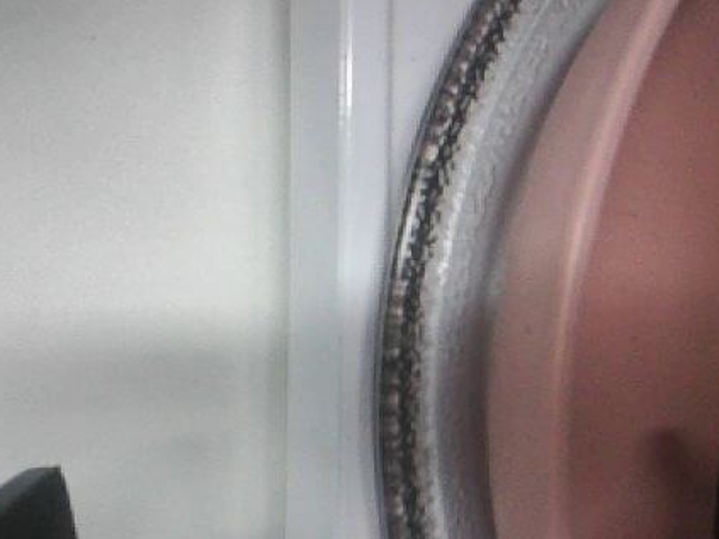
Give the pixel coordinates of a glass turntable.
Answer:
(461, 255)

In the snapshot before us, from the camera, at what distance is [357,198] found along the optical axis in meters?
0.133

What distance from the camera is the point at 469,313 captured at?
0.128 metres

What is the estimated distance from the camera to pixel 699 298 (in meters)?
0.145

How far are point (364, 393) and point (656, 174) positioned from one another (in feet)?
0.199

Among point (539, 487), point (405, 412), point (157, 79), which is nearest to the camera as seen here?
point (539, 487)

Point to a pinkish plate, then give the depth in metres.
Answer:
(656, 255), 0.142 metres

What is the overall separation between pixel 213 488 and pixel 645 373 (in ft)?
0.286

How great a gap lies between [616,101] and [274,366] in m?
0.098

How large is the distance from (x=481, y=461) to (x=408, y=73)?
6.2 centimetres

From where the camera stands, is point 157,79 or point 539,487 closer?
point 539,487

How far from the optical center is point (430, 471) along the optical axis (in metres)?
0.127

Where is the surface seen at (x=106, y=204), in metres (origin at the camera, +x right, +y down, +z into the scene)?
(-0.048, -0.012, 0.164)

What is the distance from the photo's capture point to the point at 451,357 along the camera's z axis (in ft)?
0.419

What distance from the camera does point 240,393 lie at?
0.571 ft

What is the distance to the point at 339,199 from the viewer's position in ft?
0.436

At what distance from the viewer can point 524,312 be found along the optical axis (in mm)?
108

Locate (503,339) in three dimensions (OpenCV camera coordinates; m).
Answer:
(0.020, 0.009, 0.114)

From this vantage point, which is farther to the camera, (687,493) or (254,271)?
(254,271)
